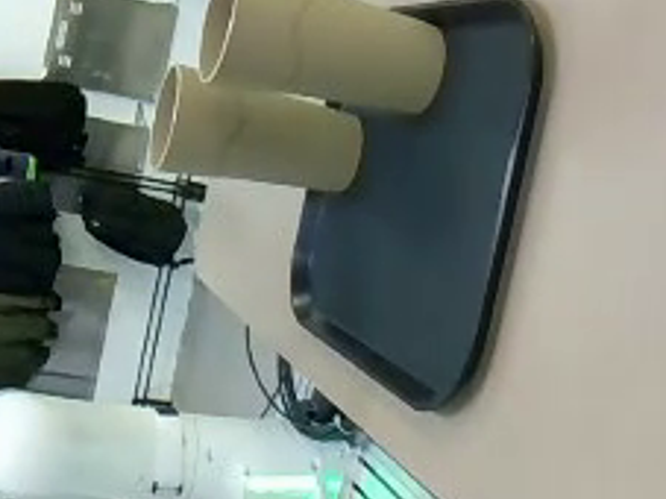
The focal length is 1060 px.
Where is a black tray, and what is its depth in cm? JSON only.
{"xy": [397, 265], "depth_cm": 75.0}
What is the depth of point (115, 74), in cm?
443.7
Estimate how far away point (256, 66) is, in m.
0.680
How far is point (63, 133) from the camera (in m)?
4.199
